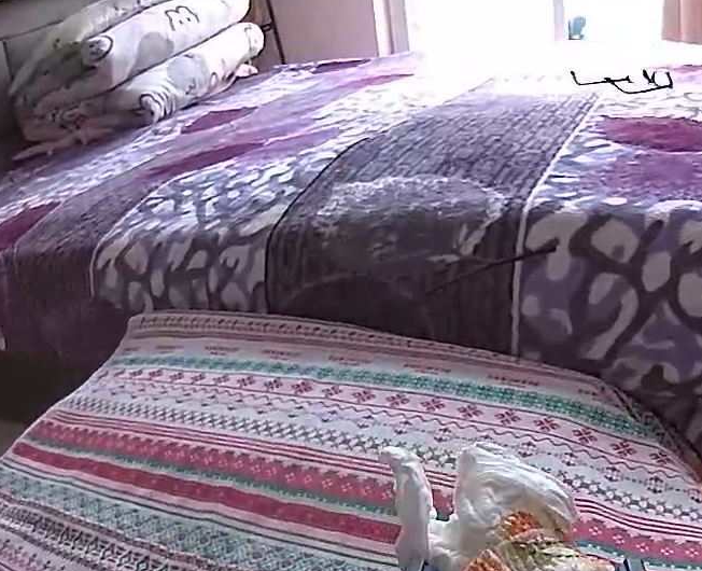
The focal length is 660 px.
Please determine how far apart the surface at column 173, row 67 and the surface at column 111, row 68 are. Round it.
Answer:
around 22 cm
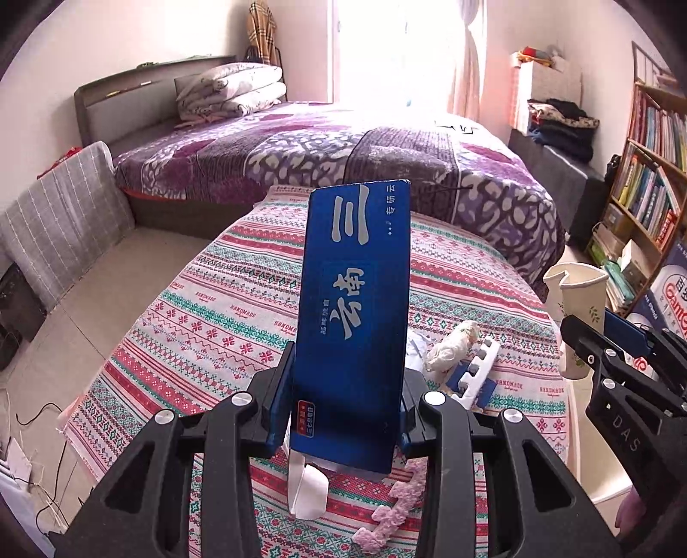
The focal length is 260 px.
Please determine how far apart the surface at column 215, row 387 and the surface at column 311, row 187 are. Round it.
Answer:
around 51 cm
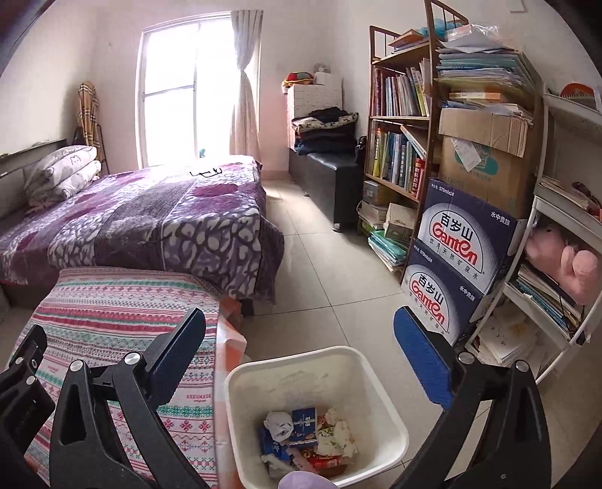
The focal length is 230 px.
Please determine how far apart the surface at column 190, row 253 and the surface at column 344, row 129 are. Round it.
Answer:
around 162 cm
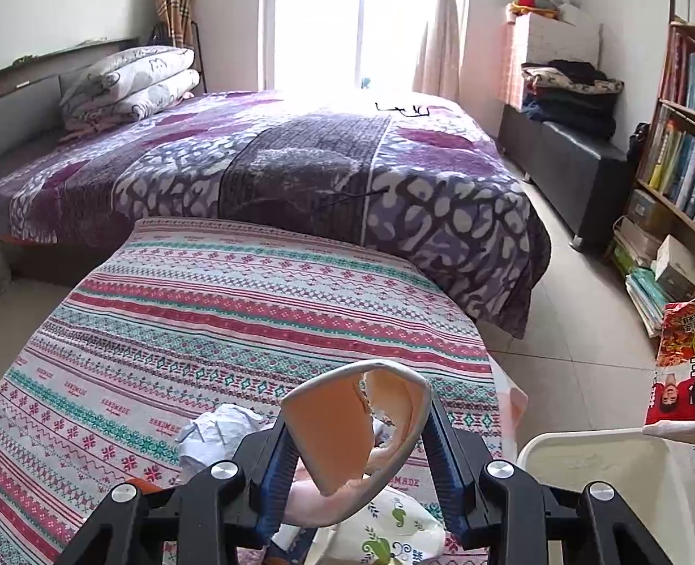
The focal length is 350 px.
Please determine how far apart the surface at column 362, row 401 and the surface at column 149, row 60 are. Round it.
Answer:
around 197 cm
